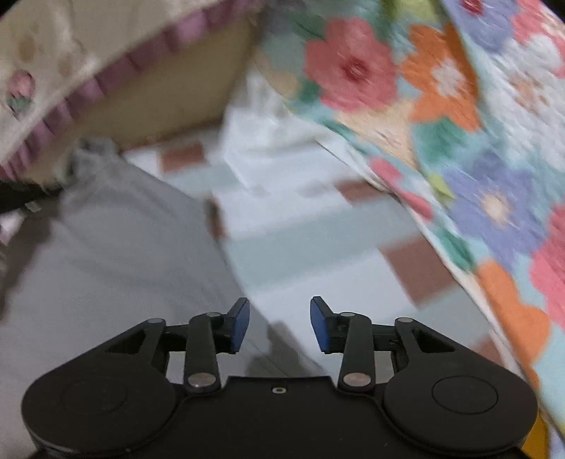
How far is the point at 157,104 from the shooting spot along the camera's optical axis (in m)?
0.339

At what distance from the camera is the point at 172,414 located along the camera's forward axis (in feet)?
0.143

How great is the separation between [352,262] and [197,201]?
17.8cm

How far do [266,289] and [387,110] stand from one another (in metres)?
0.341

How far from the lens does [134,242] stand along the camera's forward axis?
24.8 centimetres

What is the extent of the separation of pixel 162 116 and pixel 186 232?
0.239 m

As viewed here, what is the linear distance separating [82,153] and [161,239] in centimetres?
25.2

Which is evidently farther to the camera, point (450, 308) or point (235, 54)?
point (235, 54)

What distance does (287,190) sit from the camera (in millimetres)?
287

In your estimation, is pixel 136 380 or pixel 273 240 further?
pixel 273 240

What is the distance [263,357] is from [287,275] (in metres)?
0.074

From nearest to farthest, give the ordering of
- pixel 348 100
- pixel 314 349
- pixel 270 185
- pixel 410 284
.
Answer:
pixel 314 349 < pixel 410 284 < pixel 270 185 < pixel 348 100

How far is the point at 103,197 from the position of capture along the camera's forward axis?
28.2 cm

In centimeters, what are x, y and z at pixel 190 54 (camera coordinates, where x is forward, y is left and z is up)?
(29.0, 12.8, 27.0)

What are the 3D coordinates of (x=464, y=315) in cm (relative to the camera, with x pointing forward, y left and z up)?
(19.8, -17.8, -7.0)

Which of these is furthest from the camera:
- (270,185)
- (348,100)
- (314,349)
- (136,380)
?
(348,100)

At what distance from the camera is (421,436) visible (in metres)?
0.035

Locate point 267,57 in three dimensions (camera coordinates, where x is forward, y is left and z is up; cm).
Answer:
(31.1, 1.6, 26.7)

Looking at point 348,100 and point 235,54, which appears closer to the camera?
point 235,54

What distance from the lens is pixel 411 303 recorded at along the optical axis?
209mm

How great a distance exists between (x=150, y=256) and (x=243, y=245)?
95mm

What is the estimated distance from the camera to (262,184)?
0.294 metres

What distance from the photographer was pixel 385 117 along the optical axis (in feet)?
1.186
